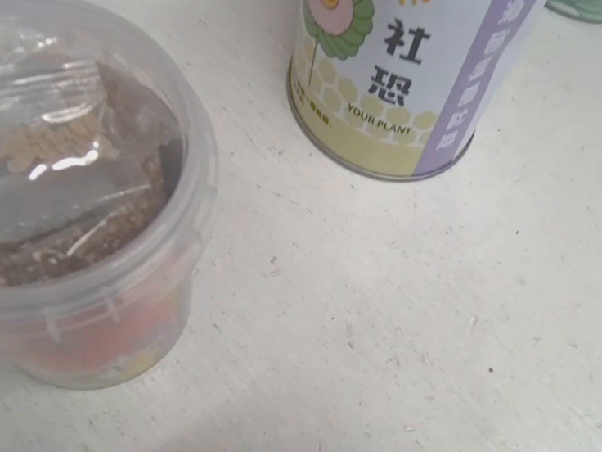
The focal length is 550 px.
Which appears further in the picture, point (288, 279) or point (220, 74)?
point (220, 74)

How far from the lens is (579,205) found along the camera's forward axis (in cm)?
20.6

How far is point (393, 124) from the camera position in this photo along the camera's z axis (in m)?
0.176

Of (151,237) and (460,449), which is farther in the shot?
(460,449)

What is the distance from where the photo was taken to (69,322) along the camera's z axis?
98 millimetres

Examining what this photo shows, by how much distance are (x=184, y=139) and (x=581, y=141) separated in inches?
6.92

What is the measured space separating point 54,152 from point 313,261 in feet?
0.285

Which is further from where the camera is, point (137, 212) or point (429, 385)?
point (429, 385)

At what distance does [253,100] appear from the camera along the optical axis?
20.6 centimetres

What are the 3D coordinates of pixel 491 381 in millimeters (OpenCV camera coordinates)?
(61, 46, 166)

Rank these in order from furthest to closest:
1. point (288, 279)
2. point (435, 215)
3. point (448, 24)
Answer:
point (435, 215), point (288, 279), point (448, 24)

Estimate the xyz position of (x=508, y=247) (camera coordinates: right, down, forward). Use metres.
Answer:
(0.074, 0.008, 0.191)

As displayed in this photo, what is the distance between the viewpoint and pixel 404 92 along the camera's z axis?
0.164 metres

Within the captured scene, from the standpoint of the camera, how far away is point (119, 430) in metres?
0.144

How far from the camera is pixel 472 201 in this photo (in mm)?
199

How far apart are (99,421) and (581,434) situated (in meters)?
0.142

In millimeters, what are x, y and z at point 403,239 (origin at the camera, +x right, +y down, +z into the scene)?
(36, 5, 187)

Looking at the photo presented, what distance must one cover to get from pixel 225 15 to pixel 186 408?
14.3 cm

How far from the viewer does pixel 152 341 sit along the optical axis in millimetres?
141

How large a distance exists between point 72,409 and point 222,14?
0.487 ft

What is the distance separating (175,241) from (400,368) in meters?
0.087

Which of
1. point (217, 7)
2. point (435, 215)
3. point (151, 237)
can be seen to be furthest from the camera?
point (217, 7)

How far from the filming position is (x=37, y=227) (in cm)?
10.5
